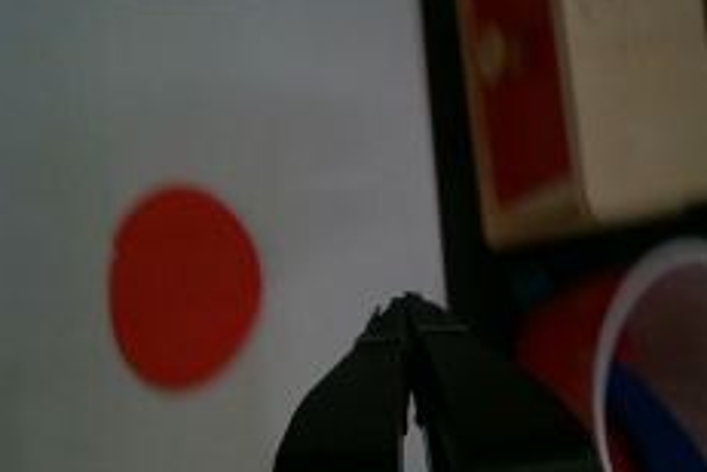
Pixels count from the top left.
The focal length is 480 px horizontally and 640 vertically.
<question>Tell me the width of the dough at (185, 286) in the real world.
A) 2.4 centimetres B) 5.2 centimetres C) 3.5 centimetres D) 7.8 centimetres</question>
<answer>D)</answer>
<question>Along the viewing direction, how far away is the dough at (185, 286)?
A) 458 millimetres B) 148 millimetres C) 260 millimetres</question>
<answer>C)</answer>
